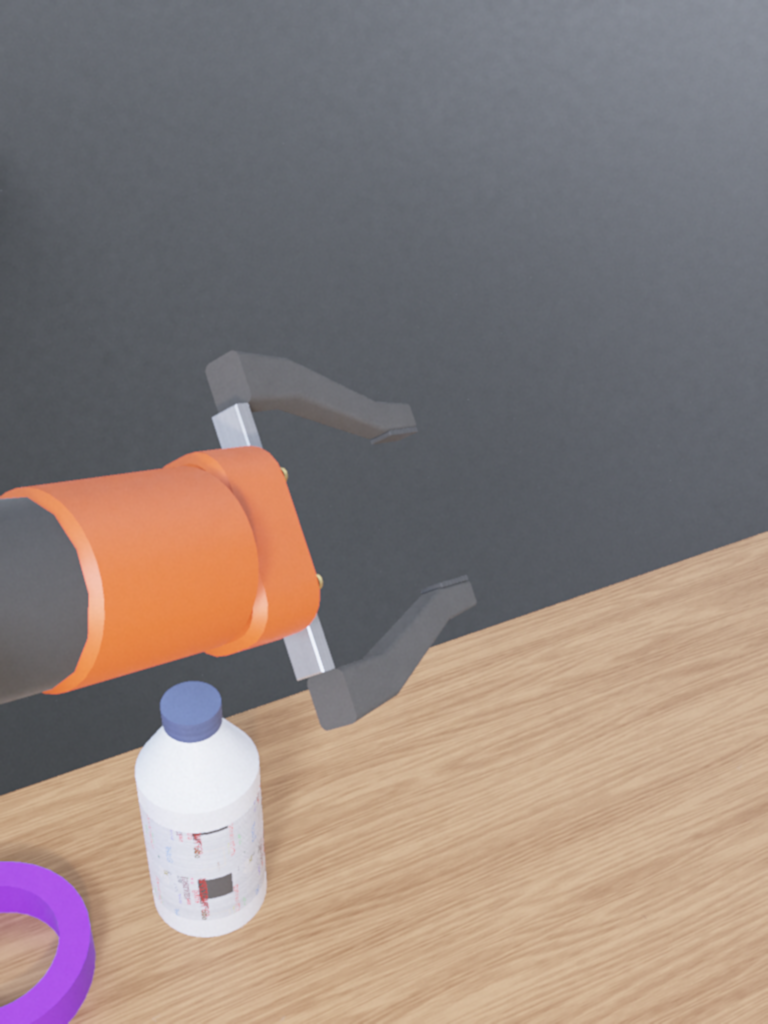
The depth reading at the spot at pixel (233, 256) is 2770 millimeters.
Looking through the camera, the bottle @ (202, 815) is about 633 millimeters away.
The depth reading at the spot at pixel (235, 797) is 638 millimeters.
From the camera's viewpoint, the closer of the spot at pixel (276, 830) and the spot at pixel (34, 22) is the spot at pixel (276, 830).
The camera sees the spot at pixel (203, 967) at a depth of 680 millimeters.
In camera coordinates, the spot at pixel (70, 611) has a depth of 301 millimeters.
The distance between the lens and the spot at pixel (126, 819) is 757 millimeters.
